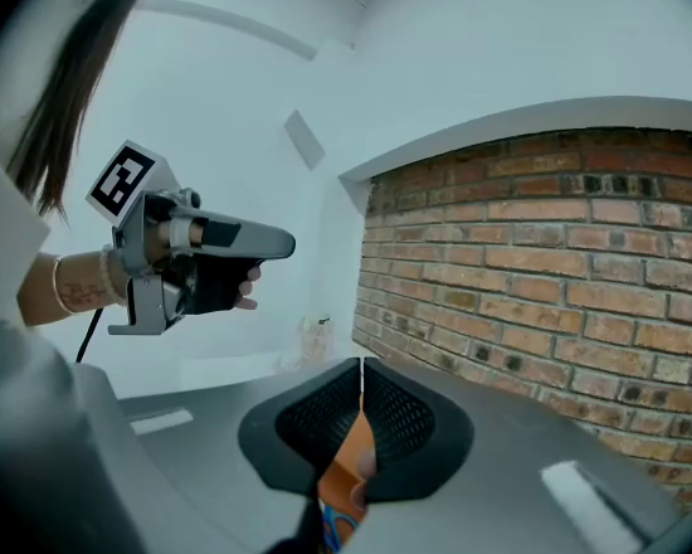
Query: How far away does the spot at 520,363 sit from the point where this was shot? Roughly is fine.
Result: 30 centimetres
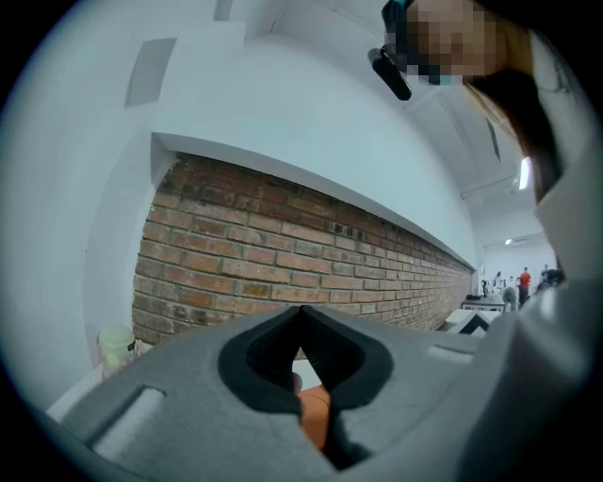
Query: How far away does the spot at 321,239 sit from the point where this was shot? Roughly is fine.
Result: 58 centimetres
